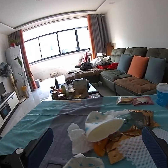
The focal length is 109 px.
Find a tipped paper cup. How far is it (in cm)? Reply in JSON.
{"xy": [103, 127], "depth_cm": 23.8}
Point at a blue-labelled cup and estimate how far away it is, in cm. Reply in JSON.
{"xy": [163, 94], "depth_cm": 34.9}
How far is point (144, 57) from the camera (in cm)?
167.5
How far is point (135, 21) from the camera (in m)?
2.027
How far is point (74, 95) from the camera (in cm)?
119.5
